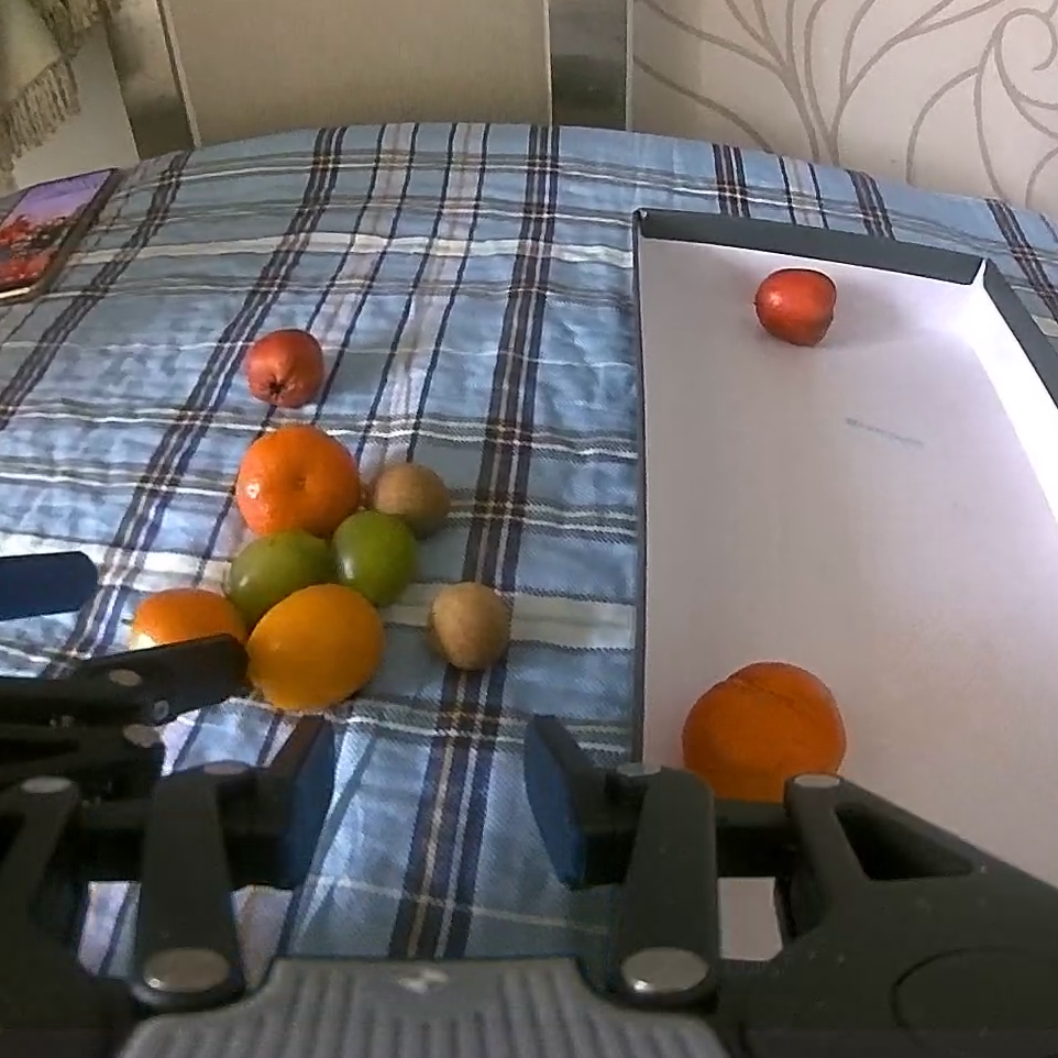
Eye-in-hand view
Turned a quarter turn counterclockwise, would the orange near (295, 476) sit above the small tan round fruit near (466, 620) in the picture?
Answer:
no
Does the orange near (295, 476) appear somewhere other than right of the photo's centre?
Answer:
yes
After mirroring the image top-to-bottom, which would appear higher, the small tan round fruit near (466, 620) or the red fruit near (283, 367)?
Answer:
the small tan round fruit
